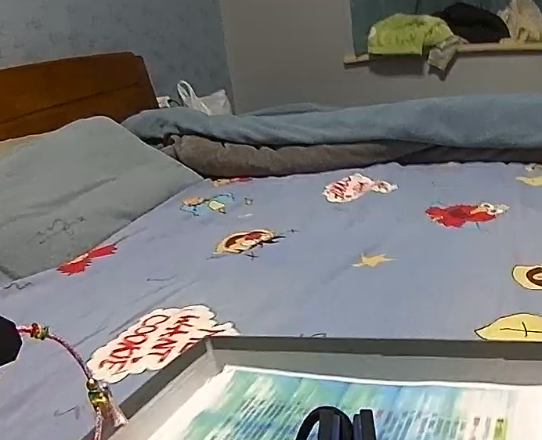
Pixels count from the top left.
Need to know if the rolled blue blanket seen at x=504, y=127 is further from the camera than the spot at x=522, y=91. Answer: No.
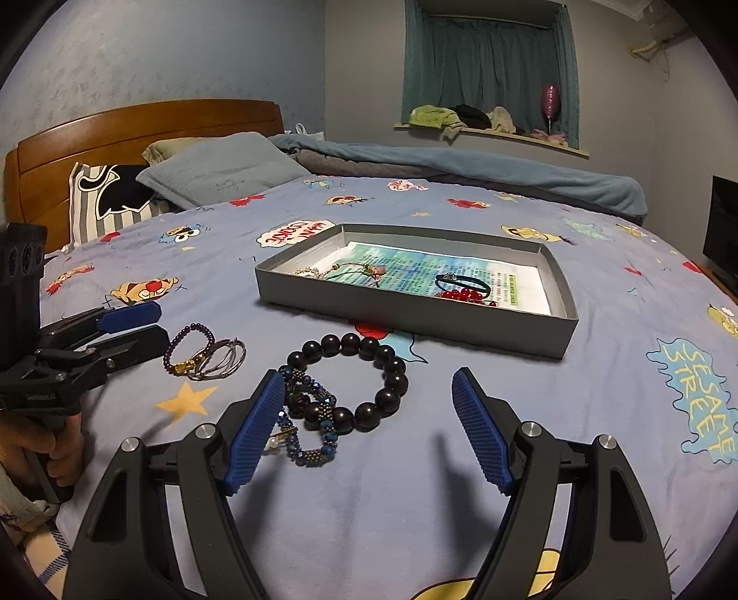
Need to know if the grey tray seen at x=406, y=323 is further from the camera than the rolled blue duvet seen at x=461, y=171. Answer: No.
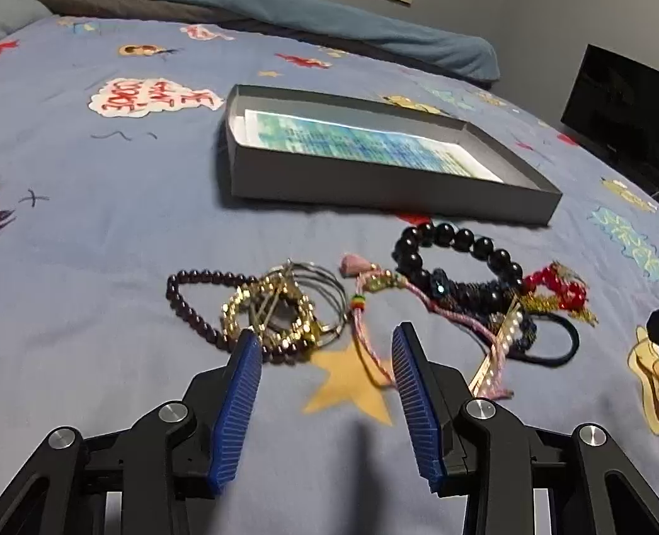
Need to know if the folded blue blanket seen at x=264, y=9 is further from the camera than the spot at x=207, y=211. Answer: Yes.
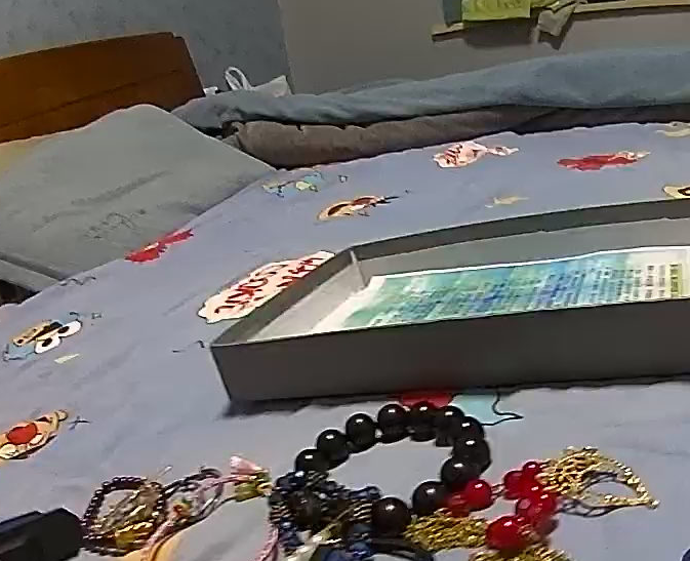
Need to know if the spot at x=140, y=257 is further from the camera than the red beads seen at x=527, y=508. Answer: Yes.
